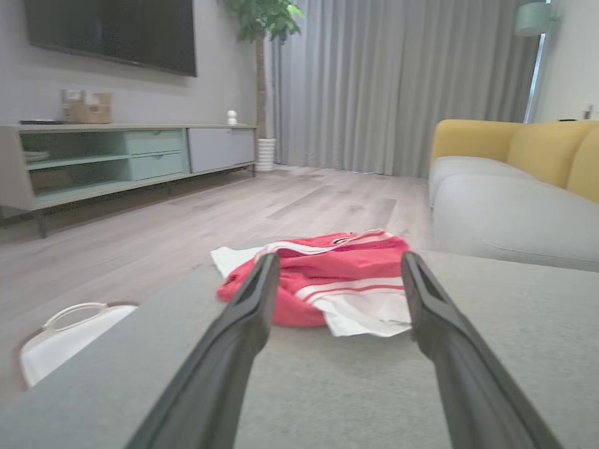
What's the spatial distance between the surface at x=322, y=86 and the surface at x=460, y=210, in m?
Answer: That's roughly 3.229 m.
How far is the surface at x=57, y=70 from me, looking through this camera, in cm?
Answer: 180.5 cm from the camera.
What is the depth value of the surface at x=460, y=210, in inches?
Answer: The camera is 35.5 in from the surface at x=460, y=210.
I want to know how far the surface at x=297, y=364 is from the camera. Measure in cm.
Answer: Maybe 25.2 cm.
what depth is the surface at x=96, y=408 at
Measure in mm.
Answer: 232 mm, roughly.
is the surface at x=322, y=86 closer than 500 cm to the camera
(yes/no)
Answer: yes
